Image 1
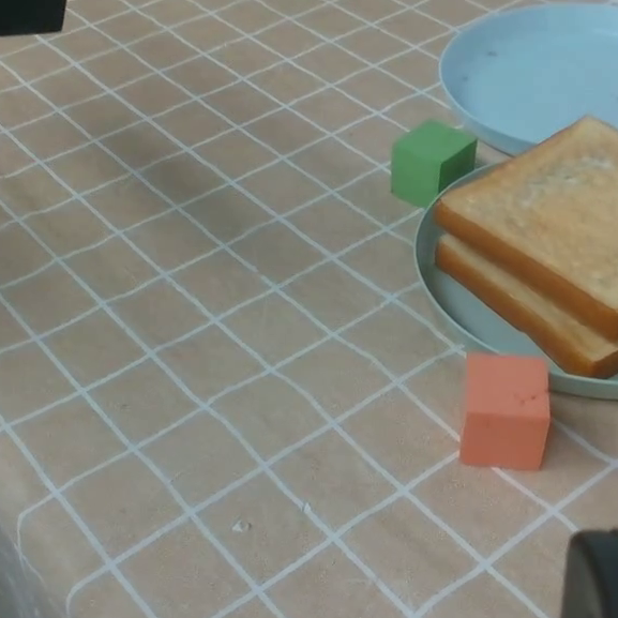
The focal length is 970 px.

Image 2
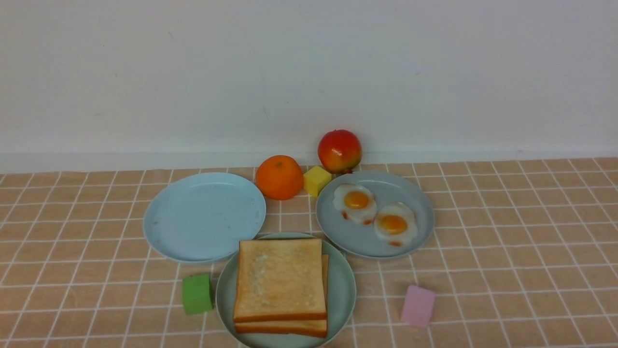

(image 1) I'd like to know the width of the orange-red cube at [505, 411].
Roughly 1.4 in.
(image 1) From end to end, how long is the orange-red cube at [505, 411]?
Roughly 1.9 in.
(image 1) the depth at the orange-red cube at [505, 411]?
Roughly 15.9 in.
